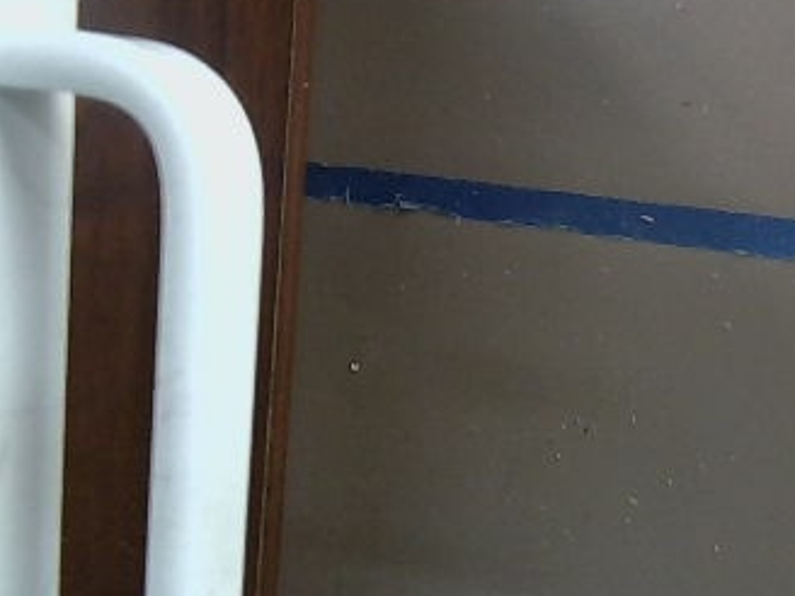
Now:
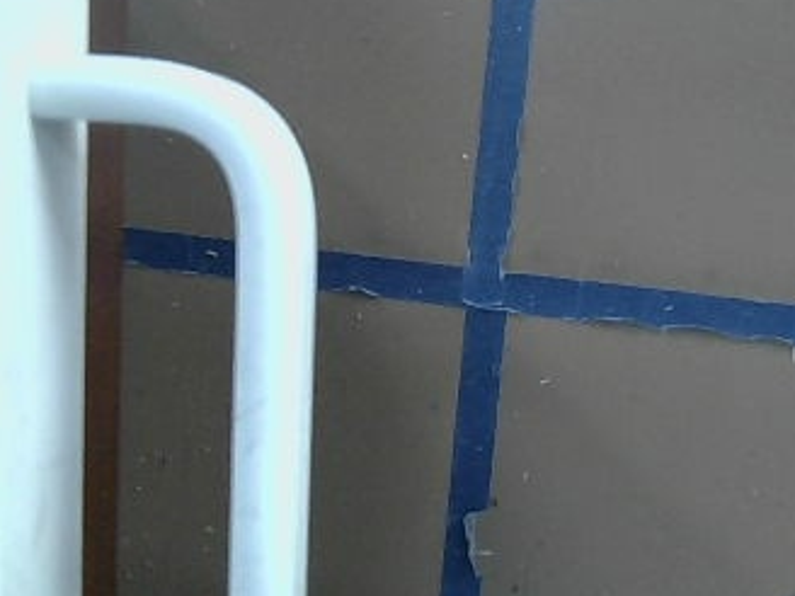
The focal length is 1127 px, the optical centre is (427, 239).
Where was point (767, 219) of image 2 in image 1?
out of view
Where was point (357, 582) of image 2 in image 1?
[794, 561]
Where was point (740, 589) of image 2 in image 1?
out of view
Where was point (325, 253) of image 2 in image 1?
[771, 219]
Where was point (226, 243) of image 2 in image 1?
[663, 207]
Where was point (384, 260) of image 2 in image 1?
out of view
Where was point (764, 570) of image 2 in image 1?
out of view
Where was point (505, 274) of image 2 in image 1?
out of view
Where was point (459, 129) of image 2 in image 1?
out of view
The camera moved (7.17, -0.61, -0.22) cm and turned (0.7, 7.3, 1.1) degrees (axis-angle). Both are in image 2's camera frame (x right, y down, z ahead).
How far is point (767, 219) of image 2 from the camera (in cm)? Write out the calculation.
In image 1: out of view, so can't triangulate
Depth ≈ 25.5 cm
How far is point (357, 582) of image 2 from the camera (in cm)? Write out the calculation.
In image 1: (794, 561)
Lens distortion: small
Corrected for the turn = (794, 561) rotated by (-0.7, -7.3, -1.1) degrees = (648, 560)
Parallax in x = 648 − 357 = 291 px
Pixels from centre = 648 − 427 = 221 px
Depth = (focal length × move right − pixels from centre × move ahead) ÷ parallax = (1127 × 7.17 − 221 × (-0.22)) ÷ 291 = (8080.59 − (-48.62)) ÷ 291 = 8129.21 ÷ 291 = 27.9 cm
